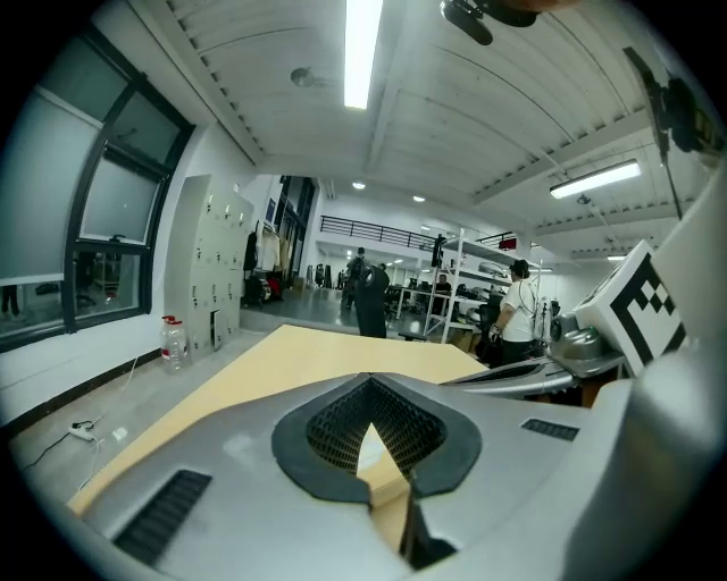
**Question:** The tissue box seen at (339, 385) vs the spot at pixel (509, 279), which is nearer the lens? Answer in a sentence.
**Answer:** No tissue box in view, so I can't say.

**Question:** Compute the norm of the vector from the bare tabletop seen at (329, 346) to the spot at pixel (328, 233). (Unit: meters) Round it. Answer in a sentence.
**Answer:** Between the bare tabletop seen at (329, 346) and the spot at pixel (328, 233), the distance is 4.5 meters.

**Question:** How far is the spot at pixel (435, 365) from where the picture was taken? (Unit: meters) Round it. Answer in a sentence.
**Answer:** The estimated depth of the spot at pixel (435, 365) from the camera is 0.7 meters.

